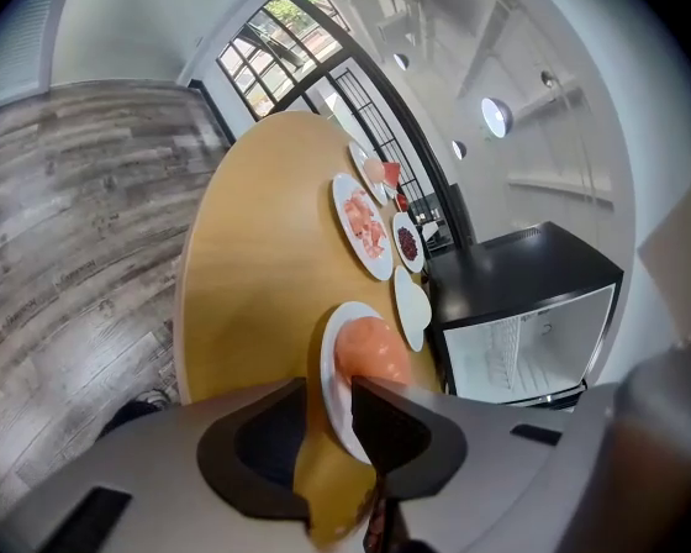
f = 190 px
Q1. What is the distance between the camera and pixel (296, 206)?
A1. 14.3 centimetres.

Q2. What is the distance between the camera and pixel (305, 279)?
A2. 12.9 centimetres.

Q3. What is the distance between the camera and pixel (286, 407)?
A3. 7.0 centimetres.

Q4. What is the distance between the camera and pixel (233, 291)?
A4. 8.2 centimetres.

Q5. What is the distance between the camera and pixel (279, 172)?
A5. 13.7 centimetres.

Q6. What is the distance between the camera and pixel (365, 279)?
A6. 21.0 centimetres.

